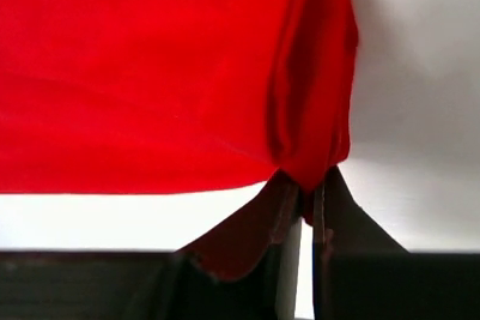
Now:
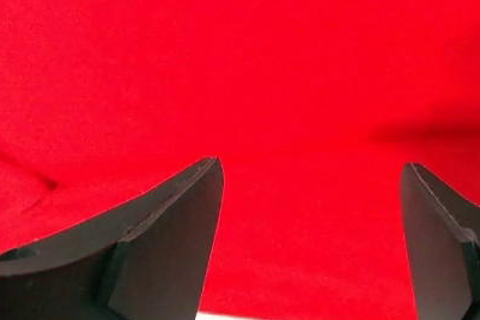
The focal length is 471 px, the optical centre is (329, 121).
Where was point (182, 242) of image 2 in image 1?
on the gripper
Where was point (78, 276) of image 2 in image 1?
on the gripper
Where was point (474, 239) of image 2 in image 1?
on the gripper
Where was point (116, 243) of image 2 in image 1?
on the gripper
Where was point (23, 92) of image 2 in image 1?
out of view
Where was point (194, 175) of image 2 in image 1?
on the gripper
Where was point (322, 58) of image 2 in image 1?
out of view
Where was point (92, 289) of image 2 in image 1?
on the gripper
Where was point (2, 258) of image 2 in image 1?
on the gripper
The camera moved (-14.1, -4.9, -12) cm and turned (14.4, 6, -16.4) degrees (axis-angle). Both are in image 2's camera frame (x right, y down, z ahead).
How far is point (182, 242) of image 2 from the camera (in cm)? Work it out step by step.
In image 1: it moves with the camera, so can't triangulate
Depth by eye ≈ 11.2 cm
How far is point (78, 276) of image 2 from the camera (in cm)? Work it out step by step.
In image 1: it moves with the camera, so can't triangulate
Depth by eye ≈ 6.6 cm
